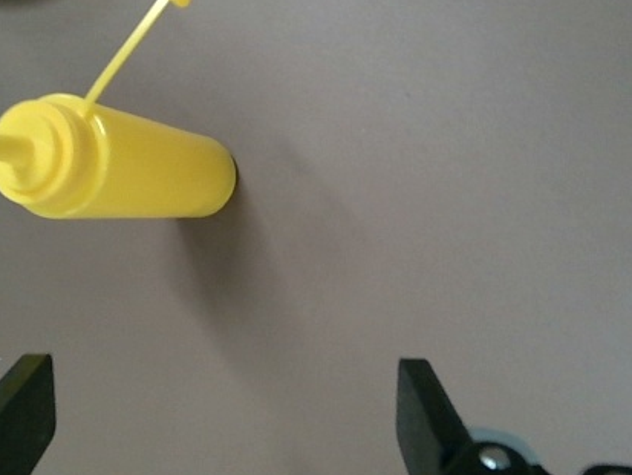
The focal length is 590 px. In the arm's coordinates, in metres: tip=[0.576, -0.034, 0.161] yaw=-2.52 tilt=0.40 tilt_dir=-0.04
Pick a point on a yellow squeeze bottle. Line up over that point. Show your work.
Yellow squeeze bottle: at (68, 157)
Going straight down, the gripper lands at: (343, 303)
Error right in the picture ≈ -0.067 m
Error up in the picture ≈ 0.065 m
Picture right, in the arm's axes = (cos(yaw), sin(yaw)) = (cos(-2.52), sin(-2.52)) = (-0.813, -0.582)
Picture up, in the arm's axes = (-sin(yaw), cos(yaw)) = (0.582, -0.813)
Move = error right × picture right + error up × picture up = -0.067 × (-0.813, -0.582) + 0.065 × (0.582, -0.813) = (0.092, -0.014) m
Goal = tip + move = (0.576, -0.034) + (0.092, -0.014) = (0.668, -0.048) m
Length of the move = √(0.092² + (-0.014)²) = 0.093 m
Lined up already (within 0.02 m)? 0.093 ≥ 0.02, so no
